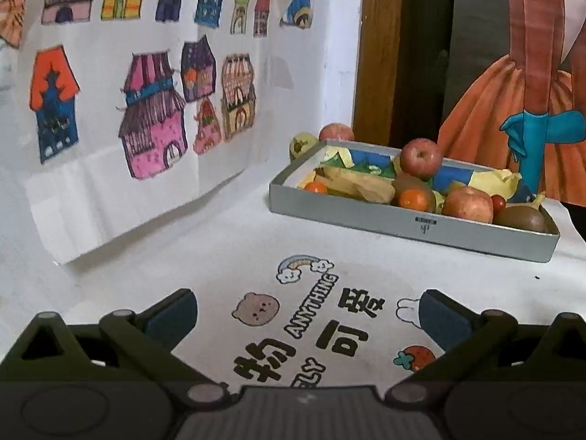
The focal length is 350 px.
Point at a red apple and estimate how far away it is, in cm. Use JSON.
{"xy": [420, 159], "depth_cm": 52.9}
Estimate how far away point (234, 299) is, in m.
0.273
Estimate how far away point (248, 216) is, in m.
0.406
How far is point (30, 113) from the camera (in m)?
0.174
